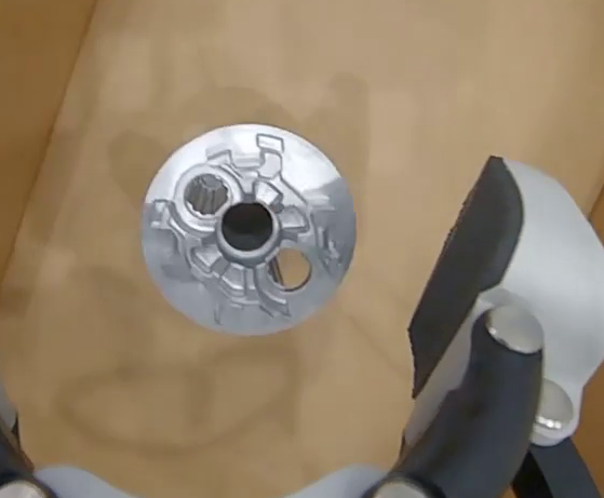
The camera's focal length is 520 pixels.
Given 0.08 m, is point column 343, row 207 nearer the camera than that? (Y/N)
Answer:
N
Given 0.17 m, is point column 496, row 344 nearer the camera than that? (Y/N)
Answer:
Y
Given 0.2 m, is point column 541, row 412 nearer the camera than that? (Y/N)
Answer:
Y
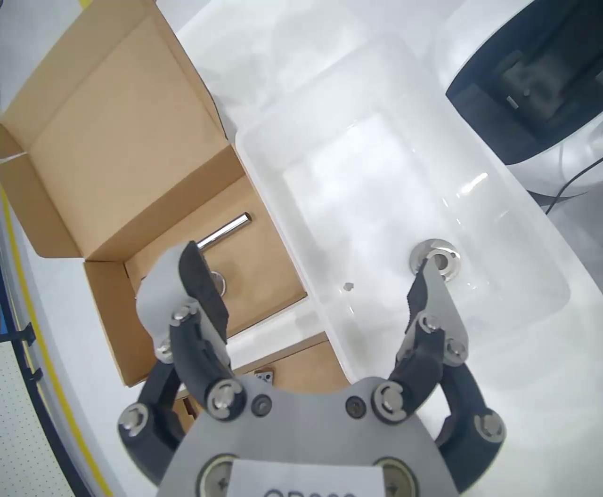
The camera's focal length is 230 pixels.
Given 0.2 m, is point column 413, row 298 nearer the camera than that? (Y/N)
Answer:
Y
Given 0.3 m, is point column 427, row 39 nearer the camera than that? (Y/N)
Answer:
N
Given 0.64 m, is point column 219, row 250 nearer the camera than that? (Y/N)
Answer:
Y
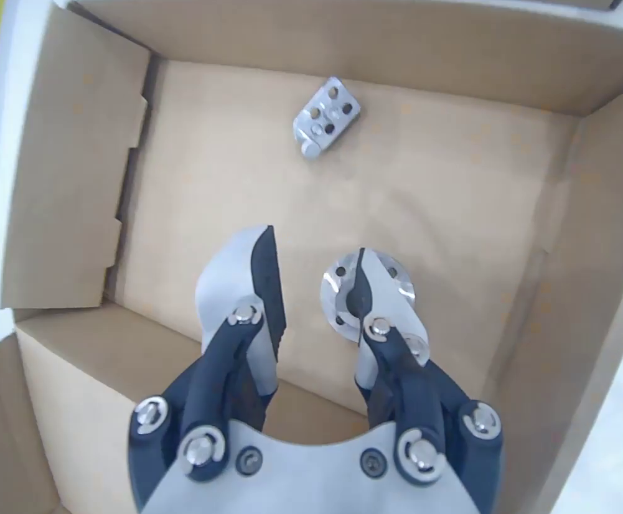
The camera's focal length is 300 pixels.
Given 0.3 m, is point column 522, row 182 nearer the camera than that? (Y/N)
Answer:
Y
Given 0.1 m, is point column 87, row 11 nearer the camera than that? (Y/N)
Answer:
N
Given 0.35 m, is point column 120, row 81 nearer the camera than that? (Y/N)
Answer:
Y
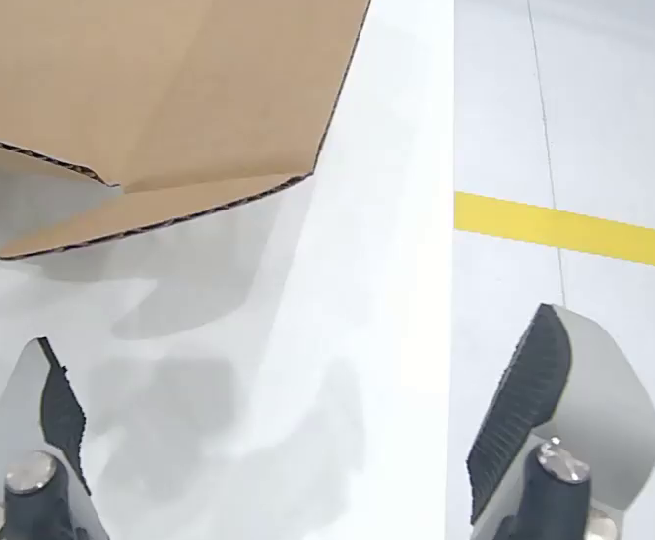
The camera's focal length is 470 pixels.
Given 0.2 m, is point column 357, row 202 nearer the camera than that? (Y/N)
Answer:
N
Given 0.5 m, is point column 392, row 352 nearer the camera than that? (Y/N)
Answer:
Y
Given 0.11 m, is point column 330, row 273 nearer the camera than that? (Y/N)
Answer:
N
